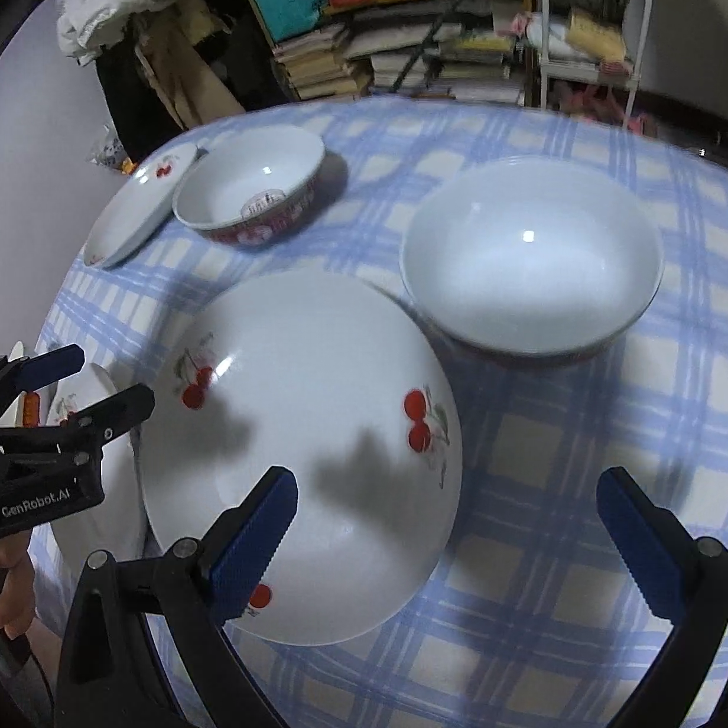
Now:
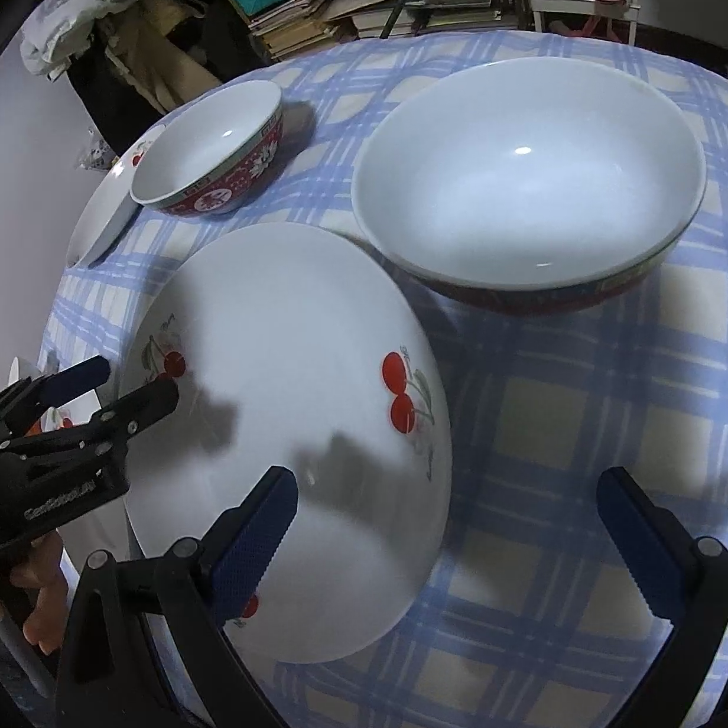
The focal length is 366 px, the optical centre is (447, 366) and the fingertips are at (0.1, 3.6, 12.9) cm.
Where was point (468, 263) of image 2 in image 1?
[483, 327]
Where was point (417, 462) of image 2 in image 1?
[430, 475]
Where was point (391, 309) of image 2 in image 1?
[418, 355]
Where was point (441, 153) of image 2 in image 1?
[465, 233]
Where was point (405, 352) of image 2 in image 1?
[427, 389]
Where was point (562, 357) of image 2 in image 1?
[545, 401]
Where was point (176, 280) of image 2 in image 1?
[219, 304]
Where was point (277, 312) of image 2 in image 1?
[310, 344]
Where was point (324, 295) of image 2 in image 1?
[358, 336]
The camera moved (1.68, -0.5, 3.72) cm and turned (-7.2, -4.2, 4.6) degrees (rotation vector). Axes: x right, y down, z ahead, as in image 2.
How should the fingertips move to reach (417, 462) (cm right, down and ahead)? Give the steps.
In image 1: (430, 475)
Lens distortion: small
Without the rotation = (430, 475) rotated by (7.2, 4.2, -4.6) degrees = (464, 426)
Parallax in x = 464 - 417 = 47 px
Pixels from centre = 464 - 447 = 17 px
Depth = (focal length * move right - pixels from centre * move ahead) / parallax = (366 * 1.68 - 17 * 3.72) / 47 = (614.88 - 63.24) / 47 = 551.64 / 47 = 11.7 cm
Right of the camera = (x - centre x) * depth / focal length = (417 - 447) * 11.7 / 366 = -1.0 cm
Down from the camera = (y - centre y) * depth / focal length = (462 - 366) * 11.7 / 366 = 3.1 cm
Offset = (right, down, depth) - fingertips = (-1.0, 3.1, 11.7) - (0.1, 3.6, 12.9) = (-1.1, -0.5, -1.2) cm
Is that point where the fingertips would close? yes
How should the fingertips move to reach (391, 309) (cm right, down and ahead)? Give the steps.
In image 1: (418, 355)
Lens distortion: small
Without the rotation = (418, 355) rotated by (7.2, 4.2, -4.6) degrees = (442, 310)
Parallax in x = 442 - 391 = 51 px
Pixels from centre = 442 - 447 = -5 px
Depth = (focal length * move right - pixels from centre * move ahead) / parallax = (366 * 1.68 - (-5) * 3.72) / 51 = (614.88 - (-18.6)) / 51 = 633.48 / 51 = 12.4 cm
Right of the camera = (x - centre x) * depth / focal length = (391 - 447) * 12.4 / 366 = -1.9 cm
Down from the camera = (y - centre y) * depth / focal length = (309 - 366) * 12.4 / 366 = -1.9 cm
Offset = (right, down, depth) - fingertips = (-1.9, -1.9, 12.4) - (0.1, 3.6, 12.9) = (-2.0, -5.5, -0.5) cm
Is that point where the fingertips would close? no
